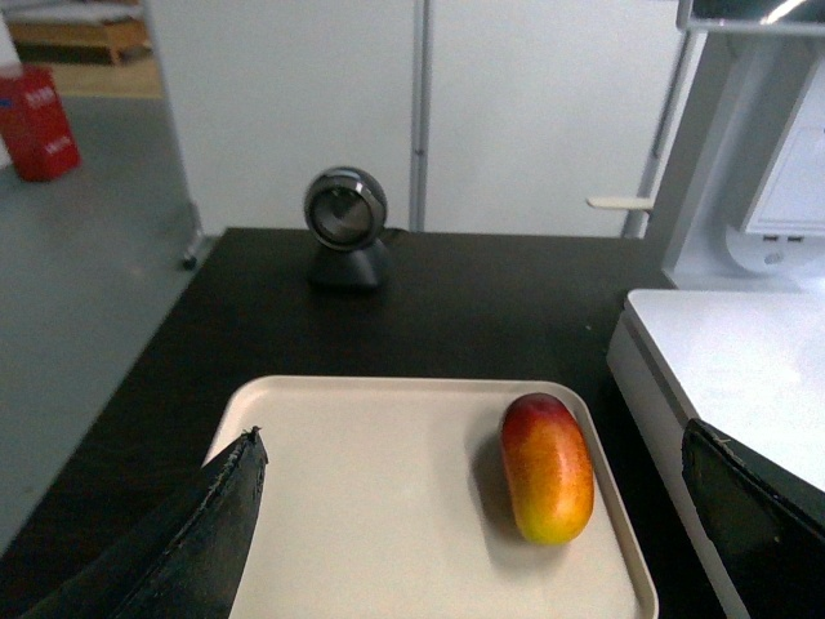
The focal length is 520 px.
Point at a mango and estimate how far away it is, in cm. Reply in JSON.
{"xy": [548, 467], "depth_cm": 33.2}
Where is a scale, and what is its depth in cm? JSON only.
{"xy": [757, 148], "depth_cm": 43.0}
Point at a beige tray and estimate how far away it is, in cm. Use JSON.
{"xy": [384, 521], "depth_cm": 35.6}
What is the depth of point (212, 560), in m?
0.079
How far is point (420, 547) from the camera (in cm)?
34.1
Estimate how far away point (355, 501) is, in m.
0.369
